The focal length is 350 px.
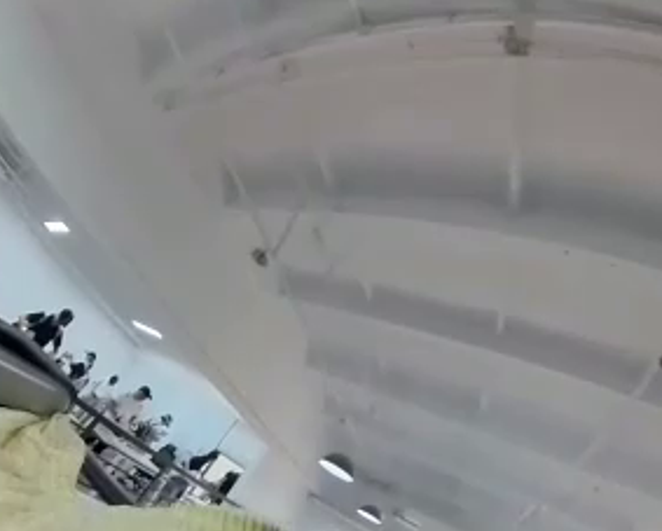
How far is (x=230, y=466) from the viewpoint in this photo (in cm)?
594.1

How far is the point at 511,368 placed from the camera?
358.2cm

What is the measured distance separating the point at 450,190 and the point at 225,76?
1963 mm

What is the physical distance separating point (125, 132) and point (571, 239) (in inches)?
152.59

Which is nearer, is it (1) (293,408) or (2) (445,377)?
(2) (445,377)

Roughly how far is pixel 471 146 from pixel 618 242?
118.5cm

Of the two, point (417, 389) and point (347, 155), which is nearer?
point (347, 155)

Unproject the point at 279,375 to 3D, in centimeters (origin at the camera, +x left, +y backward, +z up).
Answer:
(85.7, -565.0, -181.3)

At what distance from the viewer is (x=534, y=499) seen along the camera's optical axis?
171.36 inches

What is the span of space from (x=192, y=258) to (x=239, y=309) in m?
1.063

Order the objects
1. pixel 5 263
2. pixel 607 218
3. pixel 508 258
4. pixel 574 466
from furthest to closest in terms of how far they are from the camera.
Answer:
1. pixel 5 263
2. pixel 574 466
3. pixel 508 258
4. pixel 607 218

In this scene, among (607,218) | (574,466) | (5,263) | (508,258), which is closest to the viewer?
(607,218)

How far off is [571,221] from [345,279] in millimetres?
2590

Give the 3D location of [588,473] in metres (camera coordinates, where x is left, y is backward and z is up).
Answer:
(-3.464, -3.560, -2.459)

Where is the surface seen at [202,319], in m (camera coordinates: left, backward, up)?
(1.669, -4.382, -0.652)

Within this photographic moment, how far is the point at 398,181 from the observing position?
9.879ft

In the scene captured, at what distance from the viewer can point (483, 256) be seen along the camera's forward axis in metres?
3.033

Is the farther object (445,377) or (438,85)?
(445,377)

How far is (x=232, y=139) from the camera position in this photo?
11.875 feet

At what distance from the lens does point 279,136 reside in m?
3.311

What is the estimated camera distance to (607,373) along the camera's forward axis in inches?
111.74

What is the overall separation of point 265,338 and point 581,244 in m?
4.228

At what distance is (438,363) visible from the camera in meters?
4.274
